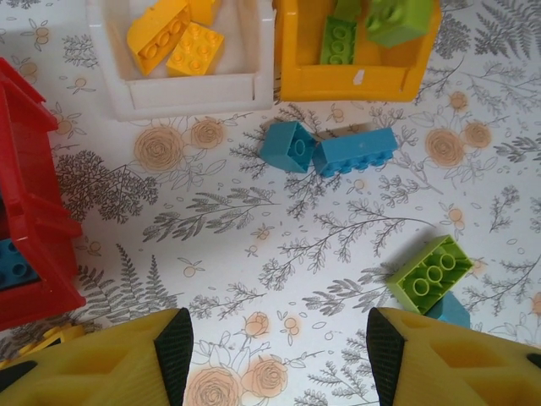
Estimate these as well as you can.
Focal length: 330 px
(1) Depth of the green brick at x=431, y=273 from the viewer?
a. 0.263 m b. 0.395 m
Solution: a.
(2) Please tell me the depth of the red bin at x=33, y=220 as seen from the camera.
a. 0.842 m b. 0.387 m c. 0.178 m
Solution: c.
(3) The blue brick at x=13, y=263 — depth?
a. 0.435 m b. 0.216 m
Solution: b.
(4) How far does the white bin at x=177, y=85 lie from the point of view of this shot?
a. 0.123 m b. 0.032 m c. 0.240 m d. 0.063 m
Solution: c.
